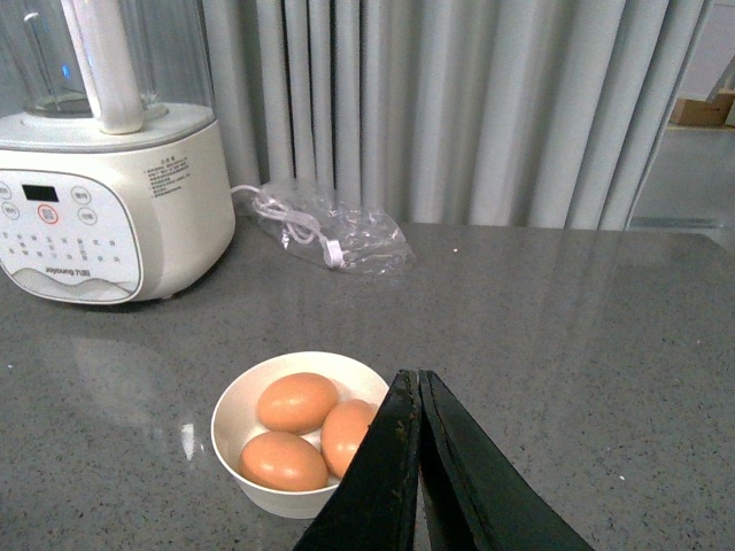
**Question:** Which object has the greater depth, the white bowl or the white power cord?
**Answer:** white power cord

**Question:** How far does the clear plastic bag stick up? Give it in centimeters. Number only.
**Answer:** 5.5

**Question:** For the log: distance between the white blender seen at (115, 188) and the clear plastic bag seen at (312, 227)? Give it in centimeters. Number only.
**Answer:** 25.6

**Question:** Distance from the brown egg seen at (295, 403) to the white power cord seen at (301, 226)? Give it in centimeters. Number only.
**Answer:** 33.9

